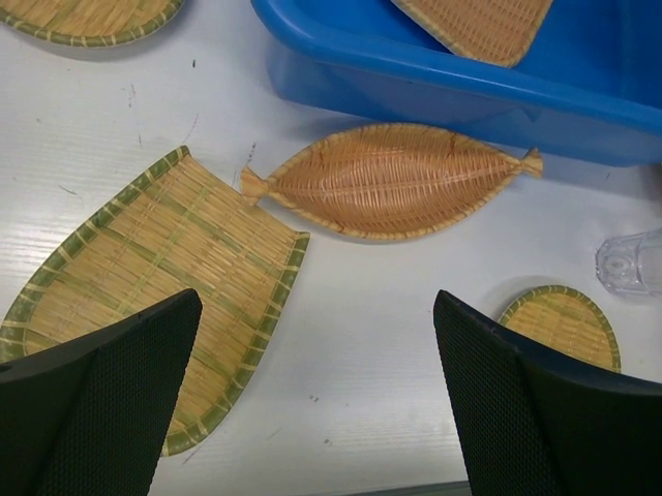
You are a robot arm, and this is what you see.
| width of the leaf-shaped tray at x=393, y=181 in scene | 0.106 meters |
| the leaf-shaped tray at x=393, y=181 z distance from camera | 0.392 meters |
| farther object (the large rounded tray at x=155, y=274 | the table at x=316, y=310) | the table |
